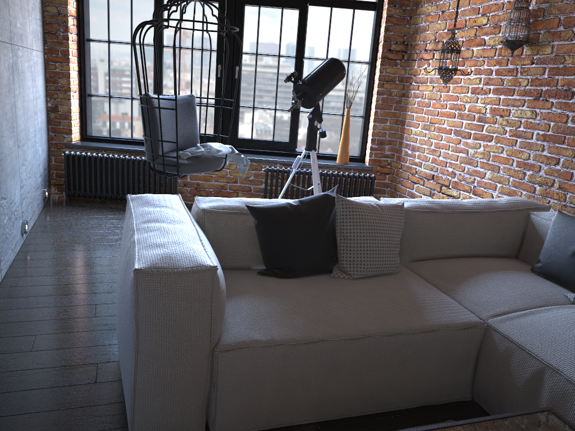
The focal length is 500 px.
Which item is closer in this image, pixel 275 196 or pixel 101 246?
pixel 101 246

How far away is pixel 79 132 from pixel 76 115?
179mm

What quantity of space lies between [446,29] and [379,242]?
102 inches

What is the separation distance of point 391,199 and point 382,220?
19.0 inches

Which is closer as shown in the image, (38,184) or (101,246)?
(101,246)

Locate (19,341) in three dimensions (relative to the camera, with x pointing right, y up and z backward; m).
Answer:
(-1.22, -0.56, -2.28)

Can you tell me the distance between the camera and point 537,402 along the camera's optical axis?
68.8 inches

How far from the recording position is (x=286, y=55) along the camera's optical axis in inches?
193

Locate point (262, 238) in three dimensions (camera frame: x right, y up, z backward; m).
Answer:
(-0.11, -0.09, -2.22)

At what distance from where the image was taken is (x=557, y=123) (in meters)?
3.05

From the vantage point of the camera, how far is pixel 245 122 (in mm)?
42008

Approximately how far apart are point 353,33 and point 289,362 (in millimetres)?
41468

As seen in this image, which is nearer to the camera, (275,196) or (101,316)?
(101,316)

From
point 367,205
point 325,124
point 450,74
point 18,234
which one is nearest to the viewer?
point 367,205

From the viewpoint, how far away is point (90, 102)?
505 centimetres

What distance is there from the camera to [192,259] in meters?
1.62

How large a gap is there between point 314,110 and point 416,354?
98.7 inches

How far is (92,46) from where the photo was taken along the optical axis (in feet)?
125

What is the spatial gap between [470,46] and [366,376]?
2.92 metres

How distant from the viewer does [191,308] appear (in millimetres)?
1574

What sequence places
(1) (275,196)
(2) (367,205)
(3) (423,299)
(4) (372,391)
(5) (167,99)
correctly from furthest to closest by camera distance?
(1) (275,196), (5) (167,99), (2) (367,205), (3) (423,299), (4) (372,391)

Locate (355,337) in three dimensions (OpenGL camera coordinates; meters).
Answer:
(0.25, -0.44, -1.83)

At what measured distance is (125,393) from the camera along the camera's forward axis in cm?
171
